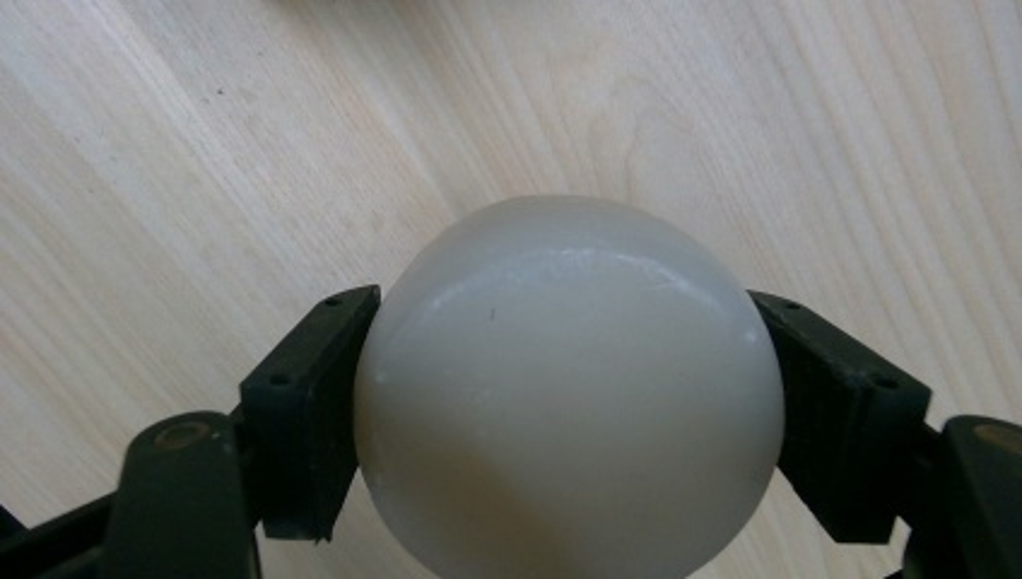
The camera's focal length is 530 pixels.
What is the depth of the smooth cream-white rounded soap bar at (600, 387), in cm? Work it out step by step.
Physical size ≈ 6.1 cm
Edges: (357, 387), (779, 387)
Apparent size = 779 − 357 = 422 px
Depth = focal length × physical size / apparent size = 530 × 6.1 / 422 = 7.7 cm
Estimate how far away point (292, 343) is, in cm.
7.7
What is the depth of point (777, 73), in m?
0.161
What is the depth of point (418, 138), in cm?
16.0
